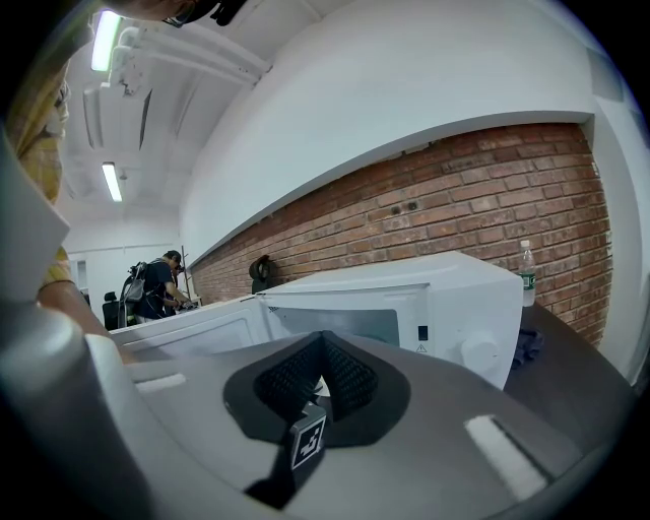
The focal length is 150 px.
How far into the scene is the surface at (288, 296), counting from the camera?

0.290 m

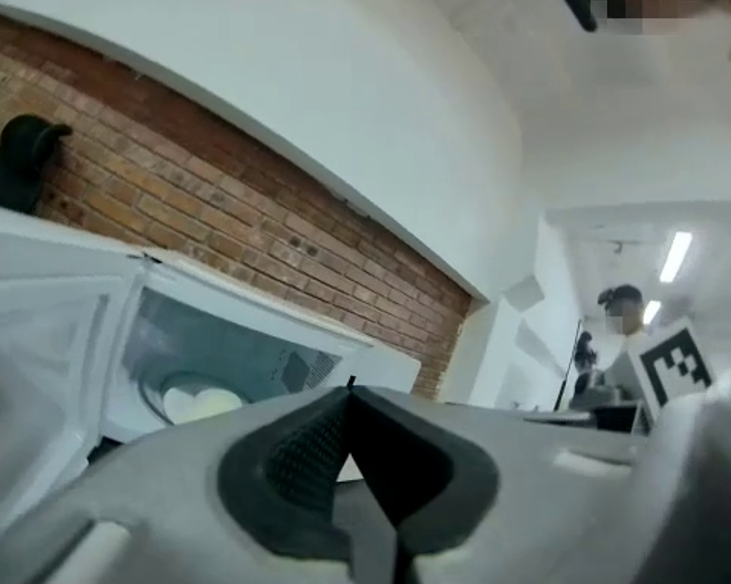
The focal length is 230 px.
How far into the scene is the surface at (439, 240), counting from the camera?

0.992 m

